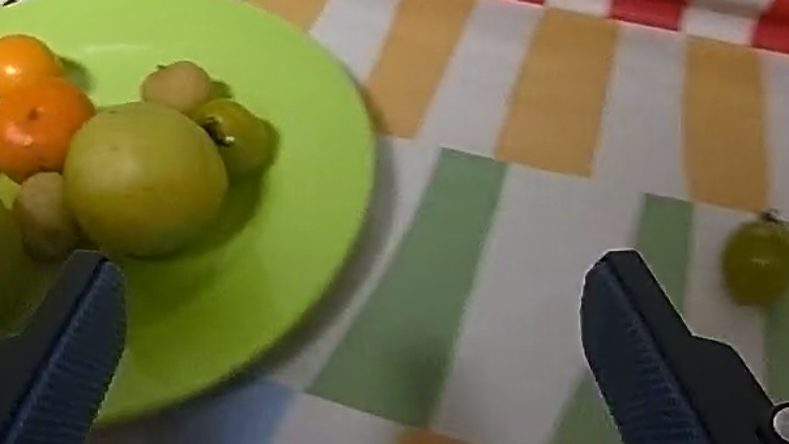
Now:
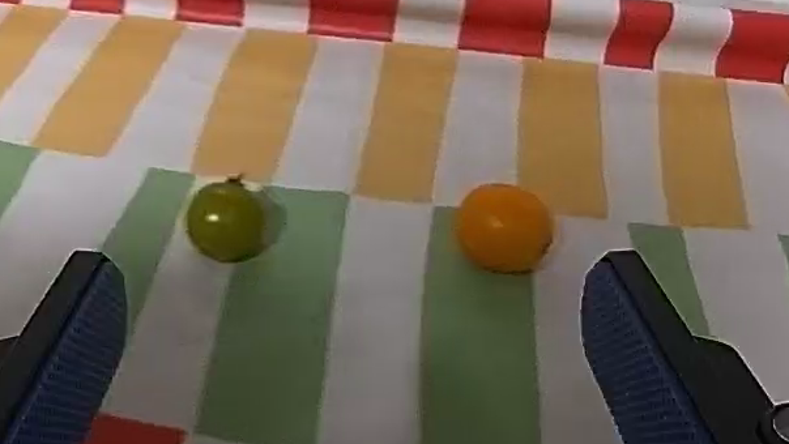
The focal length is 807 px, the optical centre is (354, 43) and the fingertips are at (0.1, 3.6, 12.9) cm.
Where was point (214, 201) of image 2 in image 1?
[756, 242]
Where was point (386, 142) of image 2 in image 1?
out of view
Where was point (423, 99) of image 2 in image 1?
out of view
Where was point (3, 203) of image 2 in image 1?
[482, 226]
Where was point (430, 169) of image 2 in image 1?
out of view
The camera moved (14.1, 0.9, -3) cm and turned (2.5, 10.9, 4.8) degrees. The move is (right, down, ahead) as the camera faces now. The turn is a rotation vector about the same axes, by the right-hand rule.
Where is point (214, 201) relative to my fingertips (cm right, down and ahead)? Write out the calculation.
In image 1: (756, 242)
Lens distortion: too large to triangulate
Estimated depth ≈ 28.1 cm
Right of the camera ≈ -5.0 cm
Down from the camera ≈ 5.6 cm
From the fingertips = (right, down, depth) - fingertips = (-5.0, 5.6, 28.1) - (0.1, 3.6, 12.9) = (-5.1, 2.0, 15.2) cm
Between the fingers? no
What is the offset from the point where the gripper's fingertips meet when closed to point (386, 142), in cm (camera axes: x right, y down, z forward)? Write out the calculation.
In image 1: out of view, so can't triangulate
Estimated depth ≈ 34.3 cm
Right of the camera = (x - centre x) × depth / focal length = (386 - 354) × 34.3 / 807 = 1.4 cm
Down from the camera = (y - centre y) × depth / focal length = (142 - 43) × 34.3 / 807 = 4.2 cm
From the fingertips = (right, down, depth) - fingertips = (1.4, 4.2, 34.3) - (0.1, 3.6, 12.9) = (1.3, 0.6, 21.4) cm
Between the fingers? no
